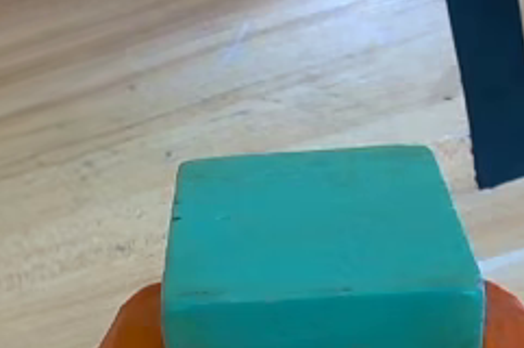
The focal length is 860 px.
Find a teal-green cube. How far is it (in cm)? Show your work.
Pixel: (320, 268)
Edge pixels: (167, 342), (481, 322)
Apparent size = √((481 - 167)² + (342 - 322)²) = 315 px
Actual size ≈ 4.0 cm
Depth = focal length × actual size / apparent size = 860 × 4.0 / 315 = 10.9 cm
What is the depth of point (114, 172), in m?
0.257
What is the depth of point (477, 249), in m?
0.281
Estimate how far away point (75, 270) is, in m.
0.274
